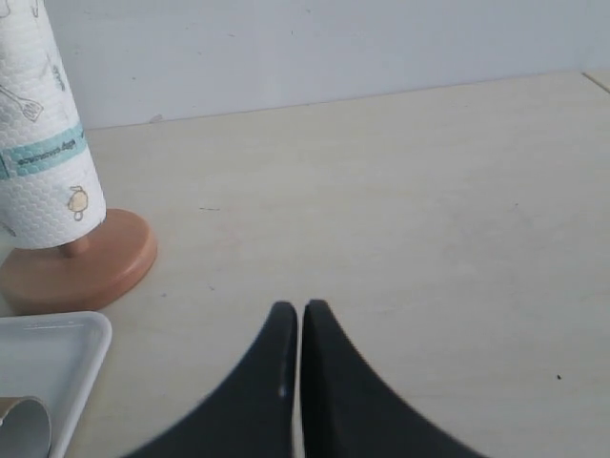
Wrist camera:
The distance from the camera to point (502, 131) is 53.1 cm.
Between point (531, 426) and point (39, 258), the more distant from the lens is point (39, 258).
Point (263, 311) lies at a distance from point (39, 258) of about 21.1 cm.
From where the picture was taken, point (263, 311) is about 35.7 cm away.
